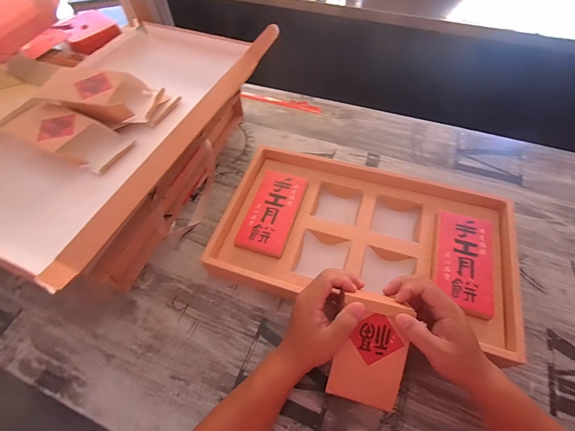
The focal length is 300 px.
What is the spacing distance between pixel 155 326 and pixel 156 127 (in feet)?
1.144

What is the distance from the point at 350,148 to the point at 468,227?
1.000ft

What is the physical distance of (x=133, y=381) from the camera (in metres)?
0.448

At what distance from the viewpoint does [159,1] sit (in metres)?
1.144

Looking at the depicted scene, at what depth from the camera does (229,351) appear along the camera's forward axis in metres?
0.466

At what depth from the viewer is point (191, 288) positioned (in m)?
0.524

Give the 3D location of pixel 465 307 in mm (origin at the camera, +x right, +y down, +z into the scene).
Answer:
(263, 136, 439)

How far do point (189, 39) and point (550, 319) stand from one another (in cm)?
86.0

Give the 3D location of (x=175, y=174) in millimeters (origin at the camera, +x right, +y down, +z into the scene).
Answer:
(-216, -79, 575)

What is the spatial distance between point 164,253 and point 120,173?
16.2cm

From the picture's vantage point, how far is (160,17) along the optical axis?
1193 mm

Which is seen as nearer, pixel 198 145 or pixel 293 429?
pixel 293 429

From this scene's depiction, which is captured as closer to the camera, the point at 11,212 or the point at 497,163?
the point at 11,212

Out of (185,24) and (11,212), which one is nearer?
(11,212)

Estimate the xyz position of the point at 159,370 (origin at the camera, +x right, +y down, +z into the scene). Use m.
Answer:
(-0.196, 0.237, 0.455)

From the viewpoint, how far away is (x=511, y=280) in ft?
1.484

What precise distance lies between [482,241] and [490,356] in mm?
179

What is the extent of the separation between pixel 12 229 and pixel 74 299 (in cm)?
17.8

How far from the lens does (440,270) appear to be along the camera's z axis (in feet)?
1.553

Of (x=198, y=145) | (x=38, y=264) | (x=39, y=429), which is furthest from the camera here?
(x=39, y=429)

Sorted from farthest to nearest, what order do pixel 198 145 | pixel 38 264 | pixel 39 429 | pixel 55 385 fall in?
pixel 39 429, pixel 198 145, pixel 55 385, pixel 38 264

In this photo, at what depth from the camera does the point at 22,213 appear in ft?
1.450

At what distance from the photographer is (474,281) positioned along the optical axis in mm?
458
